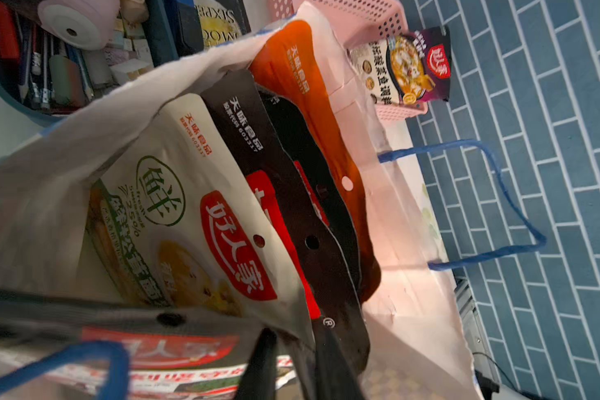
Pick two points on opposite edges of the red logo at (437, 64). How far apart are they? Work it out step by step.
Actual span ≈ 7.1 cm
Edges: (433, 47), (442, 78)
Span in pixels = √((442 - 433)² + (78 - 47)²) = 32 px
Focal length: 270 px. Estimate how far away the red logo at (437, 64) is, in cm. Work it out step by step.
Depth = focal length · actual span / span in pixels = 270 · 7.1 / 32 = 59.9 cm
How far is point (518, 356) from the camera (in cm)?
70.7
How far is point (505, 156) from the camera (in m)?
0.623
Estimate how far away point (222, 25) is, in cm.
41.9
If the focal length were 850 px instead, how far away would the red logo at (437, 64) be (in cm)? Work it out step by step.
Depth = focal length · actual span / span in pixels = 850 · 7.1 / 32 = 188.6 cm
